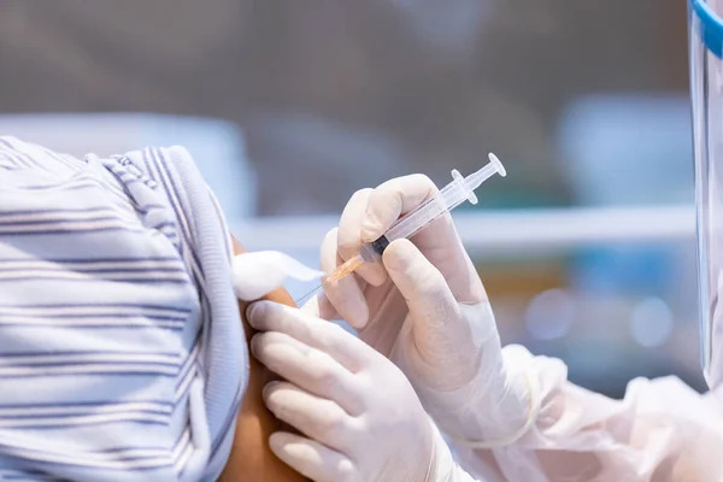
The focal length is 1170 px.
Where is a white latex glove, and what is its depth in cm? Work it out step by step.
Location: (428, 317)
Endpoints: (351, 199), (510, 442)
Apparent span = √((510 − 351)² + (442 − 199)²) = 290 px
Physical span ≈ 17.0 cm
Distance = focal length × physical span / apparent span = 1170 × 17.0 / 290 = 68.6 cm
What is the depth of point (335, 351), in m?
0.568
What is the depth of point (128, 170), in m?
0.525
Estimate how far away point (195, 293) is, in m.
0.510
